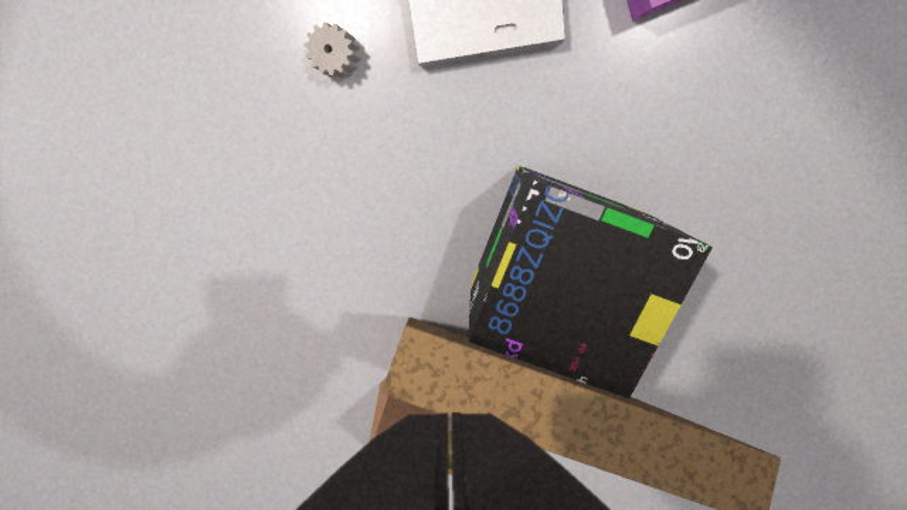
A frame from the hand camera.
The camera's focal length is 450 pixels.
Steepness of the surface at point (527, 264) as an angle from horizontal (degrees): 0
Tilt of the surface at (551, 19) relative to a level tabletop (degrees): 0
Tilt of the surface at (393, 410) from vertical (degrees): 0
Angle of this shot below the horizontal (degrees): 74
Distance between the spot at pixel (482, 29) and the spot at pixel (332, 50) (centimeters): 10.0
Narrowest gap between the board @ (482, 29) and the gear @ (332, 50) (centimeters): 4.1
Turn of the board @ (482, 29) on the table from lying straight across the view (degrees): 8
